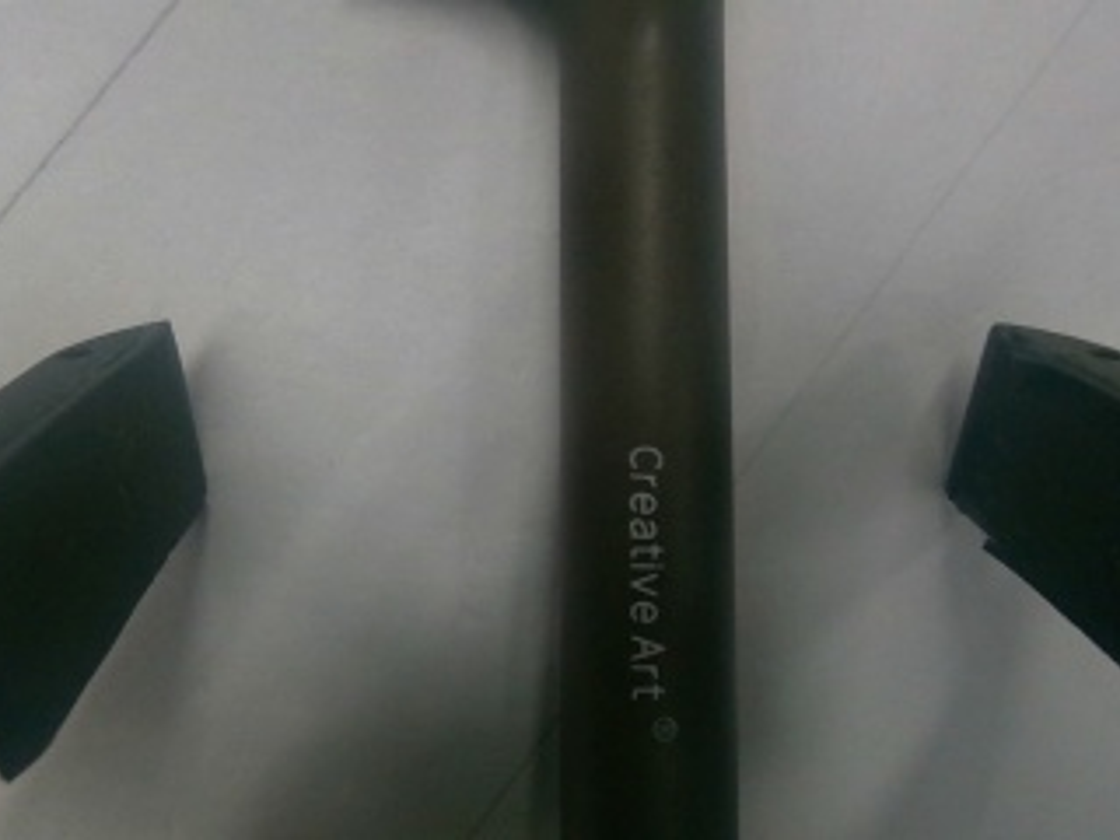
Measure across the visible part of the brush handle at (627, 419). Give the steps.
Physical size ~ 1.7 cm
Opposite edges: (565, 419), (726, 419)
Size in pixels = 726 - 565 = 161 px
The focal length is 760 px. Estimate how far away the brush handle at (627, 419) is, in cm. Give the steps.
Depth = focal length * physical size / size in pixels = 760 * 1.7 / 161 = 8.0 cm
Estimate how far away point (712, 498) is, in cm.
7.8
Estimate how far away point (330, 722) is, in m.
0.093
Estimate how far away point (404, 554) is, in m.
0.094
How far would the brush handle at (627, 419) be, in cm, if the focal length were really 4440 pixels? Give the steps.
Depth = focal length * physical size / size in pixels = 4440 * 1.7 / 161 = 46.9 cm
